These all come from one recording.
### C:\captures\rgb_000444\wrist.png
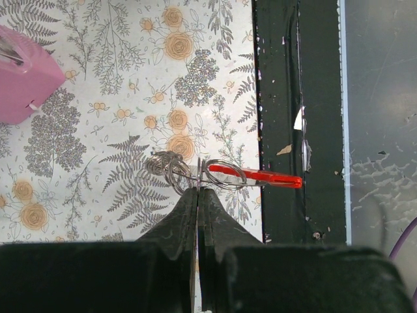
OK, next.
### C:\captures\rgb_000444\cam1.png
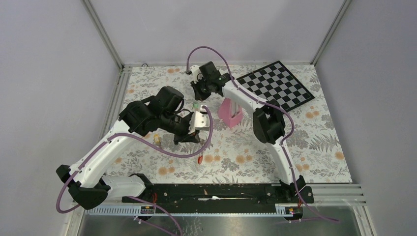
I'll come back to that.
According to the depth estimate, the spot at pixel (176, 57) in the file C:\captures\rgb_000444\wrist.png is 40 centimetres from the camera.
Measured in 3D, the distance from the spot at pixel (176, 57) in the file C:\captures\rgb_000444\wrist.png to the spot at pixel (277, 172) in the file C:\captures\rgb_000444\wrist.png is 22 centimetres.
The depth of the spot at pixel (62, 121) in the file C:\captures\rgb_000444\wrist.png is 40 centimetres.
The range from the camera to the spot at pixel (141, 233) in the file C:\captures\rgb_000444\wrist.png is 41 centimetres.
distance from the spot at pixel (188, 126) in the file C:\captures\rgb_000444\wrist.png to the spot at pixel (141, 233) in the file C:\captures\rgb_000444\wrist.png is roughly 17 centimetres
